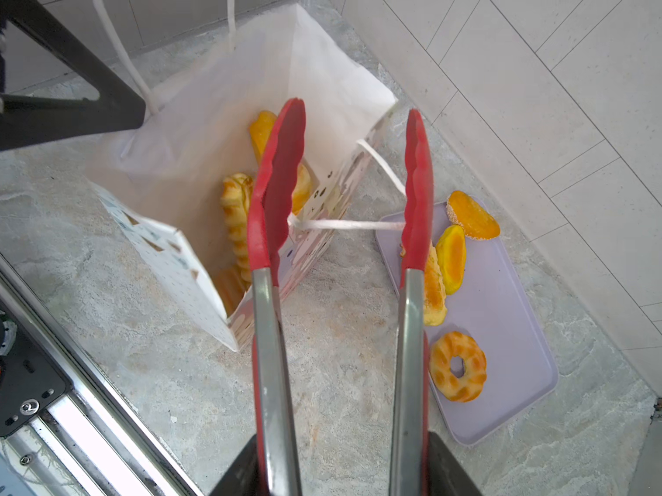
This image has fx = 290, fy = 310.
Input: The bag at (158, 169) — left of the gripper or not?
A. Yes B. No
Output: A
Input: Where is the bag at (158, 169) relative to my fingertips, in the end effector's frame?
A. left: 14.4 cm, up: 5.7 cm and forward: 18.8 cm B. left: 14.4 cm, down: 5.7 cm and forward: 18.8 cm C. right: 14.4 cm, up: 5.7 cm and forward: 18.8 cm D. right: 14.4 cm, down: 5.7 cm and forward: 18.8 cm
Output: A
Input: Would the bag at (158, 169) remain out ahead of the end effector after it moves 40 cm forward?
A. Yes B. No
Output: B
